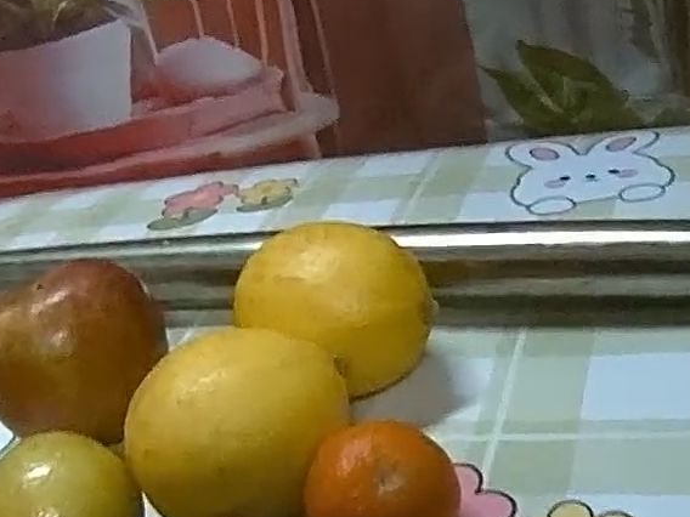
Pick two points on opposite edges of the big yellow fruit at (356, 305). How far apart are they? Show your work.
True size ≈ 5.9 cm
Endpoints: (259, 246), (424, 348)
Size in the image = √((424 - 259)² + (348 - 246)²) = 194 px
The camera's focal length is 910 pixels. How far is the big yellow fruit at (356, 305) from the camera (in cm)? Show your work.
Depth = focal length · true size / size in the image = 910 · 5.9 / 194 = 27.7 cm
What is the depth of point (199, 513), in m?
0.224
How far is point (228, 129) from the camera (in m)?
0.683
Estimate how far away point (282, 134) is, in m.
0.682
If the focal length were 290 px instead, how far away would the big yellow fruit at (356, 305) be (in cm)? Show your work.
Depth = focal length · true size / size in the image = 290 · 5.9 / 194 = 8.8 cm
